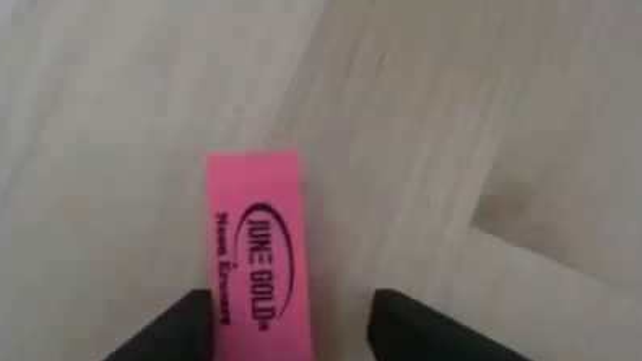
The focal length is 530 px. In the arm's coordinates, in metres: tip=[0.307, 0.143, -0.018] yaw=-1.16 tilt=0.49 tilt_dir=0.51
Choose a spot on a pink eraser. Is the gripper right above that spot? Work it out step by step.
Pink eraser: at (255, 269)
Going straight down, the gripper lands at: (296, 315)
Gap right in the image ≈ -0.008 m
Gap up in the image ≈ 0.009 m
Image right, in the arm's axes = (cos(yaw), sin(yaw)) = (cos(-1.16), sin(-1.16)) = (0.399, -0.917)
Image up, in the arm's axes = (-sin(yaw), cos(yaw)) = (0.917, 0.399)
Move = gap right × image right + gap up × image up = -0.008 × (0.399, -0.917) + 0.009 × (0.917, 0.399) = (0.005, 0.011) m
Goal = tip + move = (0.307, 0.143) + (0.005, 0.011) = (0.312, 0.154) m
Length of the move = √(0.005² + 0.011²) = 0.012 m
Lined up (within 0.02 m)? 0.012 < 0.02, so yes
